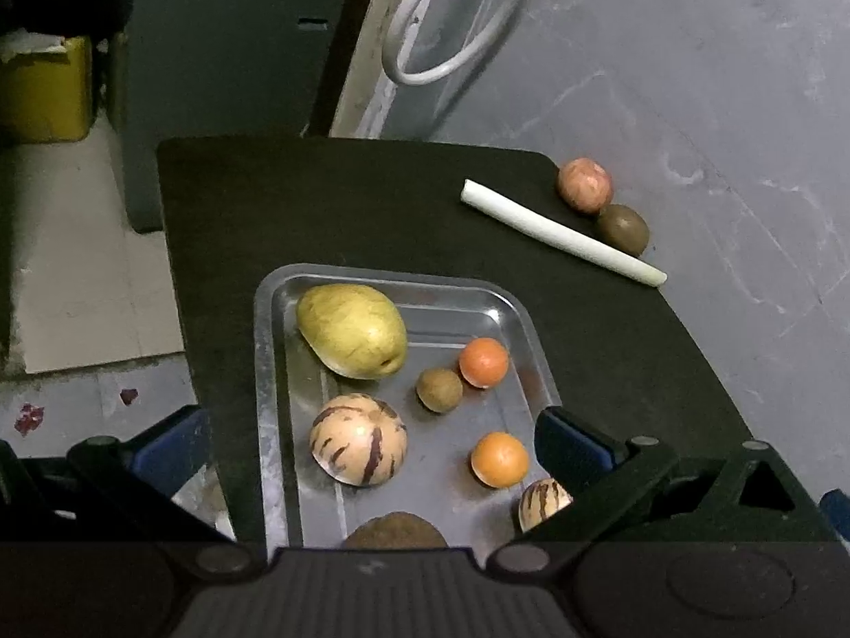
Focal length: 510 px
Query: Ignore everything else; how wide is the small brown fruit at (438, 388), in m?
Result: 0.031 m
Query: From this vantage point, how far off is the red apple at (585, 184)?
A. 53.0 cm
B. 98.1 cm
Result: A
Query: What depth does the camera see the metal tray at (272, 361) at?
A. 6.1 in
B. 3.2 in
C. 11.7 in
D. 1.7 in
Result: C
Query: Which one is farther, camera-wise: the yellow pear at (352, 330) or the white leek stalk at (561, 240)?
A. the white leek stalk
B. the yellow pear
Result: A
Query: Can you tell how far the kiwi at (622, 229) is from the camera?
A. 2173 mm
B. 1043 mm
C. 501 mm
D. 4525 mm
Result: C
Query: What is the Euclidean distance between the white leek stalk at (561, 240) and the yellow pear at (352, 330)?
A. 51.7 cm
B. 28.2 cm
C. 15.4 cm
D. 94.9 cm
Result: B
